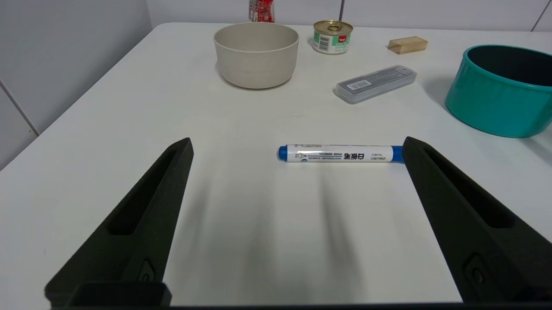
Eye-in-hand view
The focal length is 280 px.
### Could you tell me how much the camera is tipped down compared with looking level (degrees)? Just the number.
41

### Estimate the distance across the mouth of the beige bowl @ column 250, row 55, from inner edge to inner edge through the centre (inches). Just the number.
4.1

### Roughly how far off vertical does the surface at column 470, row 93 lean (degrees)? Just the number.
5

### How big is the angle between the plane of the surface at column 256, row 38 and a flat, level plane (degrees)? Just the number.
77

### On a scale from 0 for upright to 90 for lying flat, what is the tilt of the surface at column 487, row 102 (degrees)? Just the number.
5

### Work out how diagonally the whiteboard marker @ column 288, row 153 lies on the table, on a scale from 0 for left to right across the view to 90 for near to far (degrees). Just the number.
0

